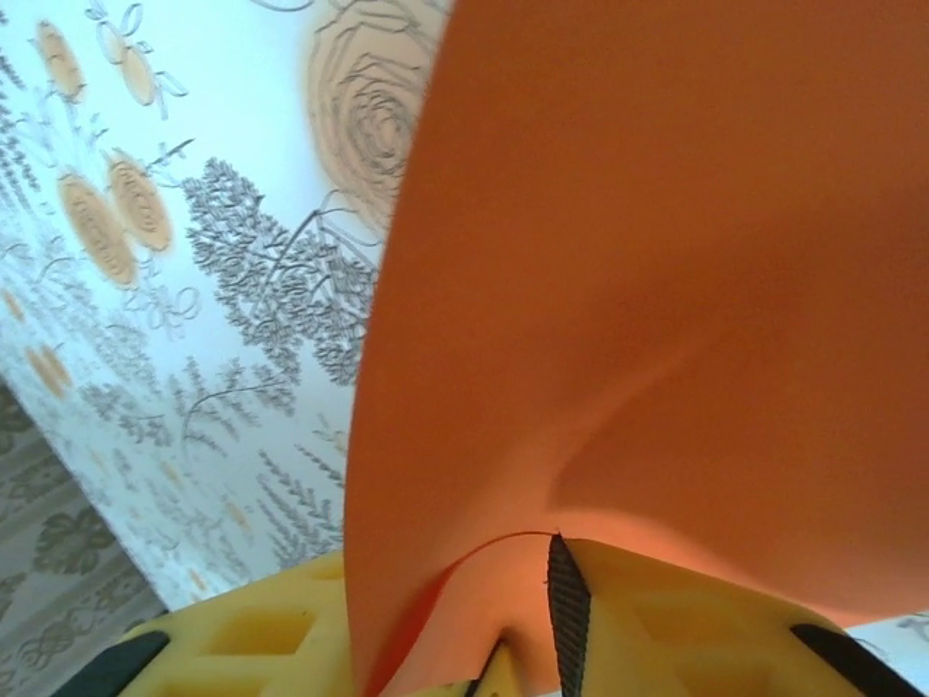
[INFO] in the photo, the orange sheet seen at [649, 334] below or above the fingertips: Above
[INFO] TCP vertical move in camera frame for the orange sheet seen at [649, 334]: Up
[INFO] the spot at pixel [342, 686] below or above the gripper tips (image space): Below
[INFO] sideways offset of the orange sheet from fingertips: Right: 1 inch
